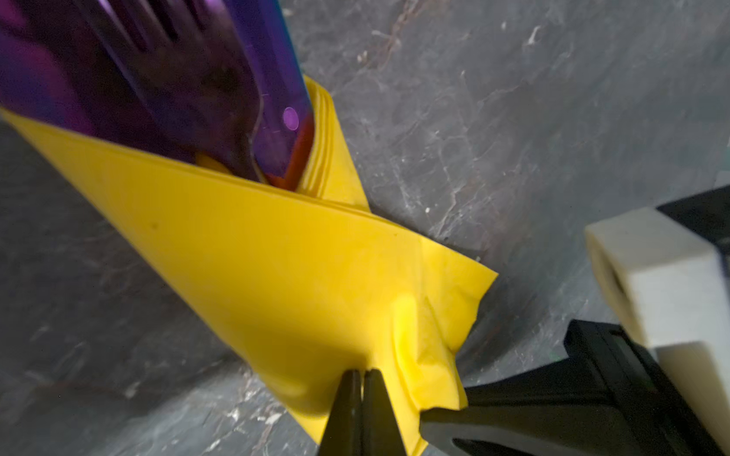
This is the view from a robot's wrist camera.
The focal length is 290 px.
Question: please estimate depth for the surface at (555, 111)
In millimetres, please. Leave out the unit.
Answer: 145

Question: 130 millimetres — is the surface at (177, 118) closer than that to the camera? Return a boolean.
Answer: true

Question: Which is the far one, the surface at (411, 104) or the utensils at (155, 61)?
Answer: surface at (411, 104)

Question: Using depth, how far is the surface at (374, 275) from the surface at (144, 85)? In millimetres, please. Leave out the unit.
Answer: 78

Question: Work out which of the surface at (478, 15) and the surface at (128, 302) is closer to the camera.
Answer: surface at (128, 302)

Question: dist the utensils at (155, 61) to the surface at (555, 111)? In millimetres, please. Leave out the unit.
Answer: 164

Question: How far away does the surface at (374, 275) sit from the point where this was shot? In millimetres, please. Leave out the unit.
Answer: 101

